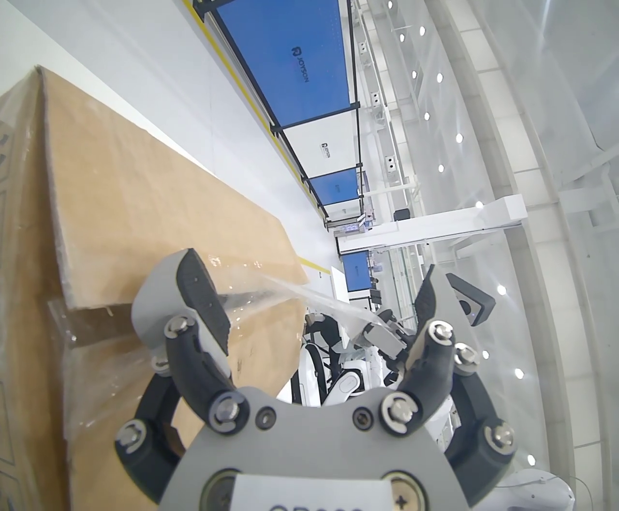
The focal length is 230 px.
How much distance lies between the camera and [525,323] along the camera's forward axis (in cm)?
451.0

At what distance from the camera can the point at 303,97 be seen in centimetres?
260.3

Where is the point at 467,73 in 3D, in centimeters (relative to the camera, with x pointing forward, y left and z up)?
(457.1, -321.7, 384.8)

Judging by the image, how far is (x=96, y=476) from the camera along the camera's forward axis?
8.4 cm

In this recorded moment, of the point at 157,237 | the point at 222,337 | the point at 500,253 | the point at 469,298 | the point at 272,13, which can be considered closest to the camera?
the point at 222,337

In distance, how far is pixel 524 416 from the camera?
4489 millimetres

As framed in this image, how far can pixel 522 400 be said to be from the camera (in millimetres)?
4587

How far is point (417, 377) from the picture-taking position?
68 millimetres

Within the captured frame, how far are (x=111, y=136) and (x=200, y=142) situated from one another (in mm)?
1706

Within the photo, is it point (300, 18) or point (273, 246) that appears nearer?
point (273, 246)

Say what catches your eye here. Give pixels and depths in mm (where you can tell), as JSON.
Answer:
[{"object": "box", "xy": [146, 203], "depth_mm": 127}, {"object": "stretched tape", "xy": [290, 291]}]

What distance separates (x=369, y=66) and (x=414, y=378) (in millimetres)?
7383

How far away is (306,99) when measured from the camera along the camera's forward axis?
2.631m

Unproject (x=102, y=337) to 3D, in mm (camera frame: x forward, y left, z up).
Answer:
(94, 91, -35)

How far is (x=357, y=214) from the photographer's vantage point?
20.090 feet

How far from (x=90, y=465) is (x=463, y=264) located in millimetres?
7426

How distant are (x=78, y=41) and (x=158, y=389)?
56.53 inches

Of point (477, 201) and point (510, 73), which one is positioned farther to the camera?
point (477, 201)
